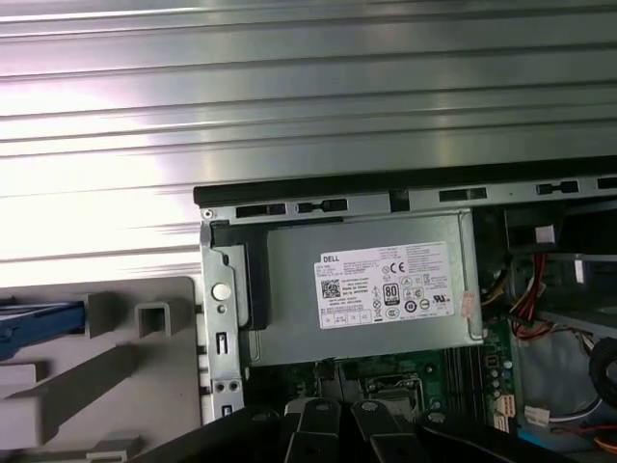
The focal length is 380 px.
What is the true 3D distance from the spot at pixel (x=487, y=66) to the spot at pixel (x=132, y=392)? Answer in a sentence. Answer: In the real scene, the spot at pixel (x=487, y=66) and the spot at pixel (x=132, y=392) are separated by 18.7 in, point to point.
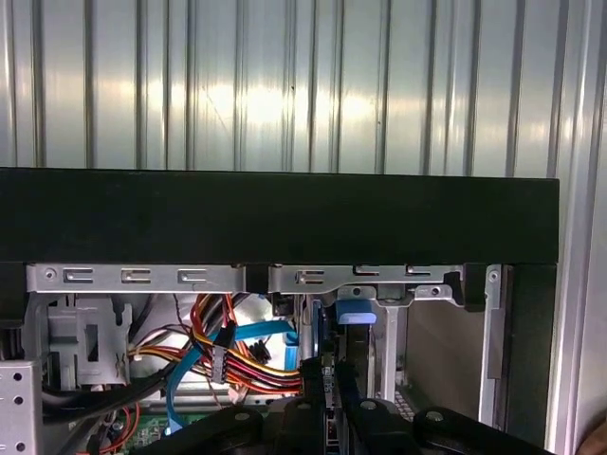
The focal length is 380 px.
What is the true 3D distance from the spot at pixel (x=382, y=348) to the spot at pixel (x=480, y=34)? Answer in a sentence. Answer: In the real scene, the spot at pixel (x=382, y=348) and the spot at pixel (x=480, y=34) are separated by 11.6 in, point to point.
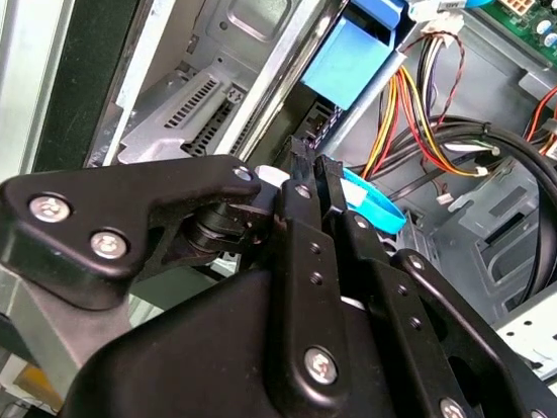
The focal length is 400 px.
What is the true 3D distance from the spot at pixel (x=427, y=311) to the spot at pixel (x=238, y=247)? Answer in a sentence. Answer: In the real scene, the spot at pixel (x=427, y=311) and the spot at pixel (x=238, y=247) are separated by 2.1 in, point to point.
